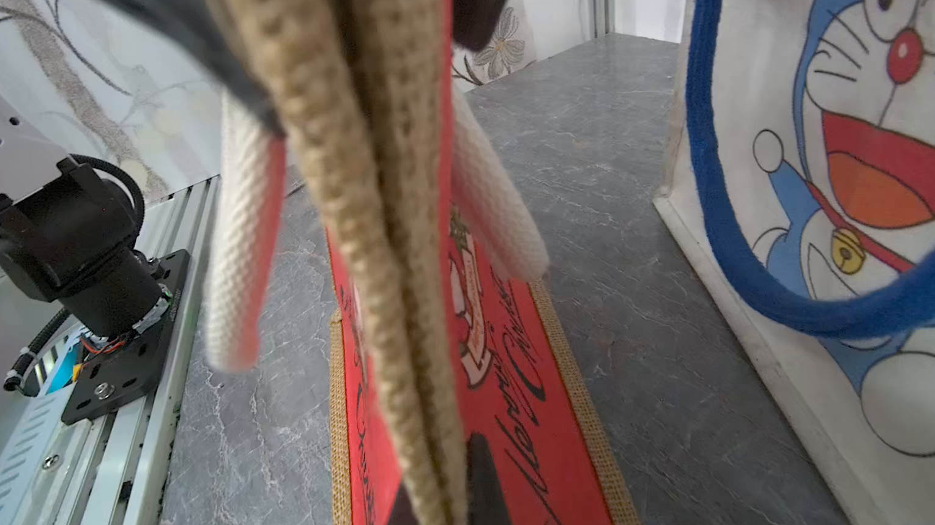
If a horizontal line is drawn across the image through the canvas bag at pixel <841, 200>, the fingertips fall below it.
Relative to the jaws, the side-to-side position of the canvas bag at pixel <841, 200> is 169 mm right.
